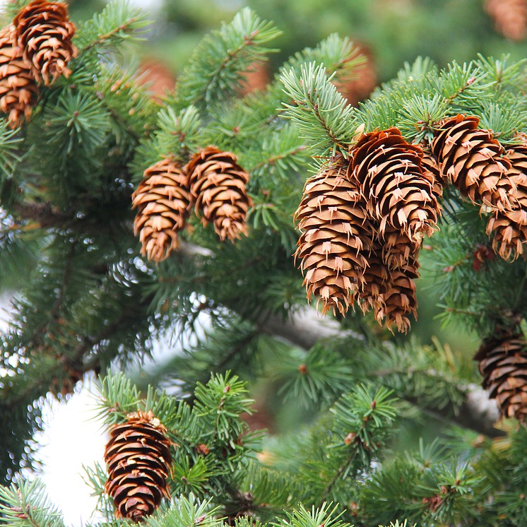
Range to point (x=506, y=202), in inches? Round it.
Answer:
Point (x=506, y=202) is at a depth of 22 inches.
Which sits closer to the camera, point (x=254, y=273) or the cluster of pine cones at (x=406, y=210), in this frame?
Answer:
Between point (x=254, y=273) and the cluster of pine cones at (x=406, y=210), the one more in the foreground is the cluster of pine cones at (x=406, y=210).
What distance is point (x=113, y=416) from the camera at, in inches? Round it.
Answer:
Looking through the camera, point (x=113, y=416) is about 24 inches away.
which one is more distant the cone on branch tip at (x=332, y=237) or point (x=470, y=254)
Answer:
Ranking the cone on branch tip at (x=332, y=237) and point (x=470, y=254) by depth, the farther comes out as point (x=470, y=254).
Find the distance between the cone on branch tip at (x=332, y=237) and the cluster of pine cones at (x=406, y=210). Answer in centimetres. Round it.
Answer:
The distance from the cone on branch tip at (x=332, y=237) to the cluster of pine cones at (x=406, y=210) is 4 centimetres.
